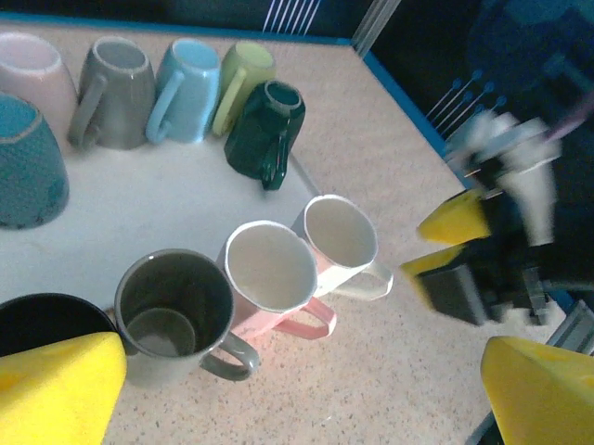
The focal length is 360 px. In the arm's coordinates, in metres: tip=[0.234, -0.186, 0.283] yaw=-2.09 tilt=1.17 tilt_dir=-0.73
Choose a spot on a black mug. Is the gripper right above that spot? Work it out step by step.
Black mug: pixel (37, 320)
Where the gripper would land: below the image
Offset right in the image ≈ -0.101 m
Offset up in the image ≈ 0.060 m
Image right, in the arm's axes = (cos(yaw), sin(yaw)) = (cos(-2.09), sin(-2.09)) = (-0.496, -0.868)
Image up, in the arm's axes = (-sin(yaw), cos(yaw)) = (0.868, -0.496)
Move = offset right × image right + offset up × image up = -0.101 × (-0.496, -0.868) + 0.060 × (0.868, -0.496) = (0.102, 0.058) m
Goal = tip + move = (0.234, -0.186) + (0.102, 0.058) = (0.336, -0.128) m
Distance to move = √(0.102² + 0.058²) = 0.117 m
Lined up (within 0.02 m)? 0.117 ≥ 0.02, so no
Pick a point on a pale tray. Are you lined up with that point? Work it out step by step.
Pale tray: pixel (140, 185)
Where the gripper would land: below the image
Offset right in the image ≈ -0.077 m
Offset up in the image ≈ 0.248 m
Image right, in the arm's axes = (cos(yaw), sin(yaw)) = (cos(-2.09), sin(-2.09)) = (-0.496, -0.868)
Image up, in the arm's axes = (-sin(yaw), cos(yaw)) = (0.868, -0.496)
Move = offset right × image right + offset up × image up = -0.077 × (-0.496, -0.868) + 0.248 × (0.868, -0.496) = (0.253, -0.056) m
Goal = tip + move = (0.234, -0.186) + (0.253, -0.056) = (0.487, -0.242) m
Distance to move = √(0.253² + (-0.056)²) = 0.259 m
Lined up (within 0.02 m)? 0.259 ≥ 0.02, so no
